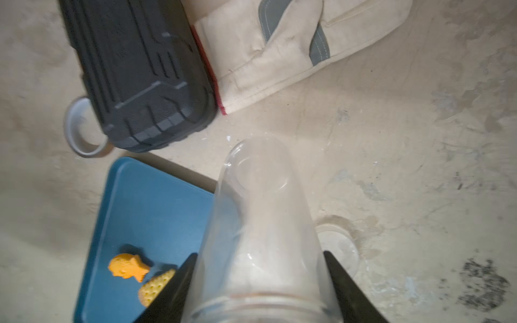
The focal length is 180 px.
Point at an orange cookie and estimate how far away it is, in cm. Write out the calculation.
Position in the image: (126, 266)
Endpoints: (110, 261), (149, 271)
Size in the image = √((149 - 110)² + (271 - 261)²) = 40 px
True size ≈ 6.0 cm
Distance from the camera = focal length × true size / size in the image = 180 × 6.0 / 40 = 27.0 cm
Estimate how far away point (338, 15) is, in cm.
21.4
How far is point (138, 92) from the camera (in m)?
0.204
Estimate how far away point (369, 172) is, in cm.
22.4
